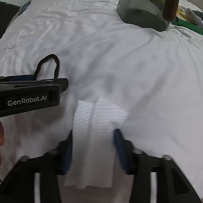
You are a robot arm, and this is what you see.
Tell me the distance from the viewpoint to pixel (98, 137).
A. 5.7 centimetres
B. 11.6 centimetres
B
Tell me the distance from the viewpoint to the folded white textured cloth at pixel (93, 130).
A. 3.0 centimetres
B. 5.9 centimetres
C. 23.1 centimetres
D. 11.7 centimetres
D
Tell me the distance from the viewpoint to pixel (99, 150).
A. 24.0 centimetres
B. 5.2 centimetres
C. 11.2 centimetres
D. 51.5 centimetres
C
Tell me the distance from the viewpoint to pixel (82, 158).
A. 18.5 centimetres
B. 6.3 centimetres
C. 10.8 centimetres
C
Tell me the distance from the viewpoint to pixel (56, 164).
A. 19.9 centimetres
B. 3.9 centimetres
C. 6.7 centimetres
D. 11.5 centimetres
C
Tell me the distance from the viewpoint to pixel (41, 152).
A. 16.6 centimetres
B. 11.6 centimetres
B
